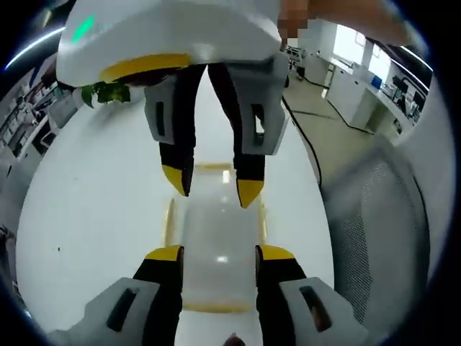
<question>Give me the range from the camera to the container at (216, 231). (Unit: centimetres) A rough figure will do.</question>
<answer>It's 23 cm away.</answer>
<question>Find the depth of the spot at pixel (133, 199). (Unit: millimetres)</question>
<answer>Roughly 254 mm.</answer>
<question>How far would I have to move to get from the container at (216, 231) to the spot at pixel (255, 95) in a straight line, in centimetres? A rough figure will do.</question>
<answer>I'd say 20 cm.</answer>
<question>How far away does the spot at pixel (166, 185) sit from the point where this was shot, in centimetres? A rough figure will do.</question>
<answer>The depth is 27 cm.</answer>
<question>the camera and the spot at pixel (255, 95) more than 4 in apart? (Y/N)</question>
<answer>N</answer>
